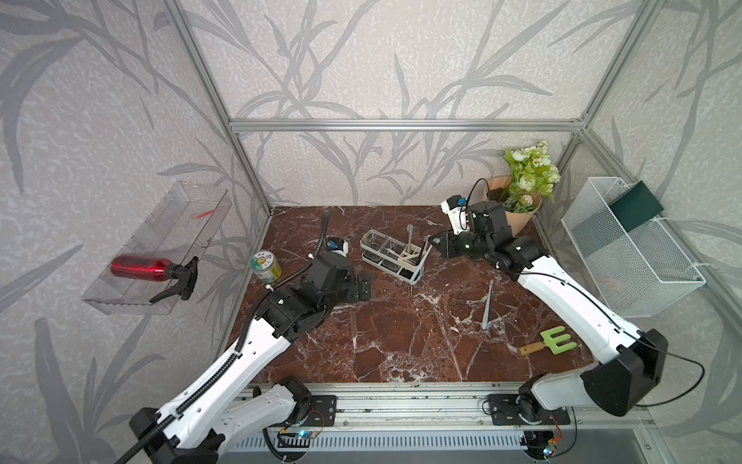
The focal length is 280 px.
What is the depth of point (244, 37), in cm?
77.8
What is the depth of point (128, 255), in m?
0.617
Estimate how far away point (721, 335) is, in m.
0.589
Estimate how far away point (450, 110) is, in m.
0.952
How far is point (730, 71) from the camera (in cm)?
57.2
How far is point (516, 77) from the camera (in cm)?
86.7
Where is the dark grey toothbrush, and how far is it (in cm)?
(410, 227), 91.8 cm
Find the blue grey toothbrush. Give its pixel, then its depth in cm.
(485, 319), 90.7 cm
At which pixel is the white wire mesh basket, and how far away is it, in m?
(646, 273), 0.610 m
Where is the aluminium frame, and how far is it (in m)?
(589, 144), 0.949 m
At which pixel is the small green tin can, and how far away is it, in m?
(264, 265), 0.950 m
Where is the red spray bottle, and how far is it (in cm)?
(140, 267), 55.5 cm
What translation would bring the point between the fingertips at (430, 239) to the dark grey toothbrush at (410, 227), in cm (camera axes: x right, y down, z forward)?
-4.4, -3.5, 15.2
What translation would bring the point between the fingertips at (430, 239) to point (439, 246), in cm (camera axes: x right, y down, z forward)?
1.7, 1.9, -3.9
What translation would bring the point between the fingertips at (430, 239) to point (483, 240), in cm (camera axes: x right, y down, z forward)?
9.4, -0.1, -14.8
